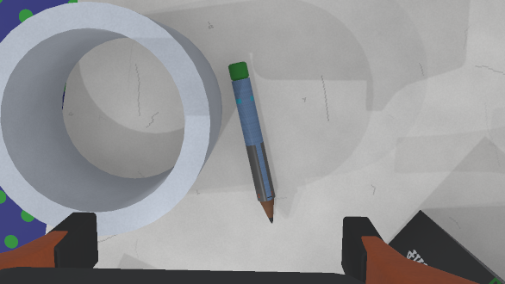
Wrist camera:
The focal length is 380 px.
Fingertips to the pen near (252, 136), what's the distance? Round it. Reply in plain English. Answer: The pen near (252, 136) is located 3in from the end effector's fingertips.
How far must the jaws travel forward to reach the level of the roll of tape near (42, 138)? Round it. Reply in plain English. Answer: Depth-wise, along the approach, the roll of tape near (42, 138) lies in front of the fingers by 2in.
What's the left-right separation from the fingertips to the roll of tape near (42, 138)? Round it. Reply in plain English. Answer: For the fingers to line up with the roll of tape near (42, 138), the hand should shift 4in left.
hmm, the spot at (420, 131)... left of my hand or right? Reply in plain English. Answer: To line up with the spot at (420, 131), the gripper must shift right.
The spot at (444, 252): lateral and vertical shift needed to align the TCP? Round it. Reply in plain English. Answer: In the wrist camera view, aligning the jaws with the spot at (444, 252) takes a move of 4in right and 1in down.
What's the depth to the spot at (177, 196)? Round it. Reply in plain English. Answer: The depth of the spot at (177, 196) is 6in.
